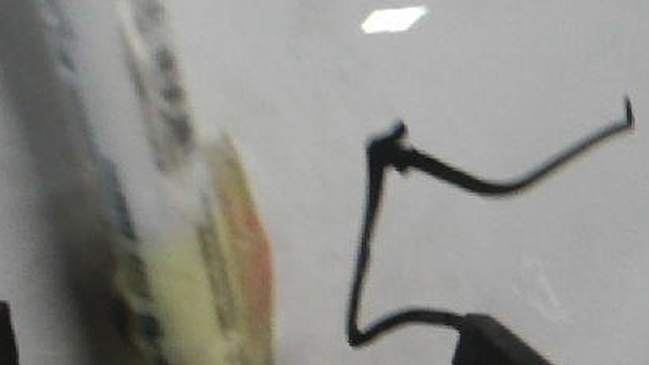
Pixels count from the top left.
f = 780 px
The gripper's vertical error to the marker, expressed in its own frame, is 2.6 cm up.
With respect to the gripper tips, the lateral displacement of the marker is 0.6 cm to the left.
The depth at the marker is 10.0 cm.
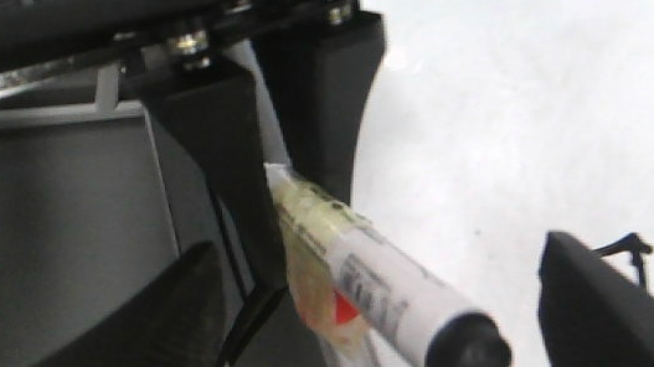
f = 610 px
With respect to the gripper tips, the lateral displacement of the marker @ (448,340) is 0.9 cm to the right.
The depth at the marker @ (448,340) is 10.0 cm.
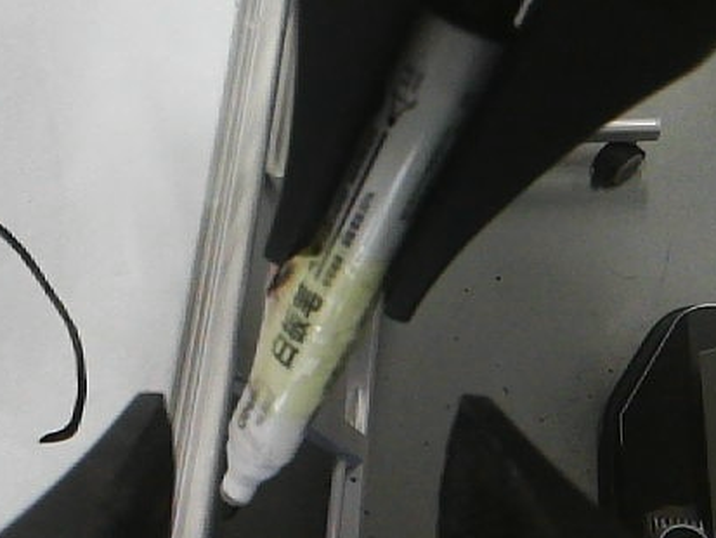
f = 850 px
With respect to the gripper tips, the lateral displacement of the marker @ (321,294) is 0.3 cm to the right.
The depth at the marker is 15.3 cm.
